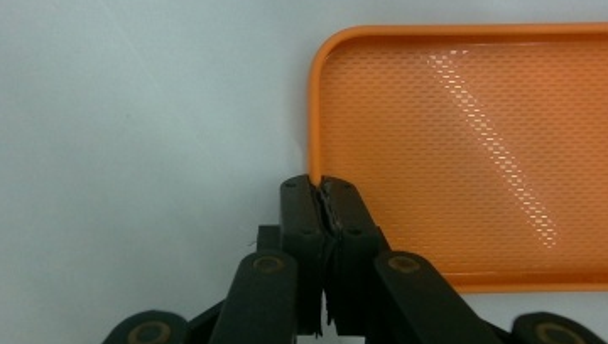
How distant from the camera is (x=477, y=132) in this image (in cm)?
11.2

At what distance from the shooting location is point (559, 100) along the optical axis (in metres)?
0.113

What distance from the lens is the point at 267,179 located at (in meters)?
0.110

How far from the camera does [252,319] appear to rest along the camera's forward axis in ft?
0.169

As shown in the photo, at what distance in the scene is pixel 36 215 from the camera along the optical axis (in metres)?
0.104

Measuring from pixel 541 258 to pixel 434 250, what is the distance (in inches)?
1.47

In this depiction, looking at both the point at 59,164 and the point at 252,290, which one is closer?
the point at 252,290

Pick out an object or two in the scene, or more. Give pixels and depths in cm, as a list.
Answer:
- case (473, 150): 11.3 cm

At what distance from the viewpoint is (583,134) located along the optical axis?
4.52 inches

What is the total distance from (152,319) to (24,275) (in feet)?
0.267

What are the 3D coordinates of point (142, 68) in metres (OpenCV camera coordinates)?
(-0.047, -0.030, 0.104)

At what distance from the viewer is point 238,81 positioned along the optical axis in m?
0.107

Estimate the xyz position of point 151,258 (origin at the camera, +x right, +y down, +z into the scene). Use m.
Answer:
(-0.047, 0.027, 0.108)

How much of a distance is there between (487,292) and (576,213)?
1.52 inches

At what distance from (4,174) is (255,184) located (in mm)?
74

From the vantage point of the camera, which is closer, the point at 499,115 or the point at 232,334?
the point at 232,334

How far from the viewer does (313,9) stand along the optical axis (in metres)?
0.107

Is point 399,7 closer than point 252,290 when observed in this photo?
No
